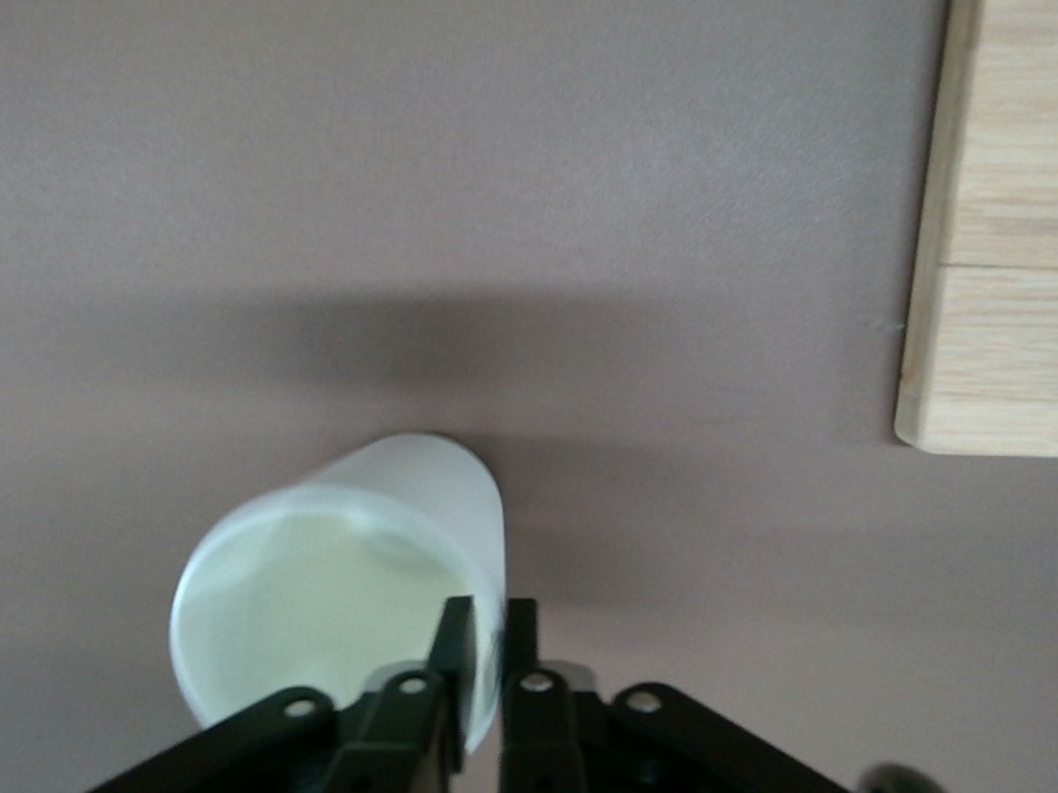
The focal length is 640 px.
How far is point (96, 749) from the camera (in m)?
0.24
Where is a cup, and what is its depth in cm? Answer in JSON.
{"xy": [331, 602], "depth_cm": 18.9}
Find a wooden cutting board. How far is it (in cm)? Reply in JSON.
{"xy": [991, 248], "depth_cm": 17.7}
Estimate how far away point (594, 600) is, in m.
0.22
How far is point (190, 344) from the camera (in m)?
0.21
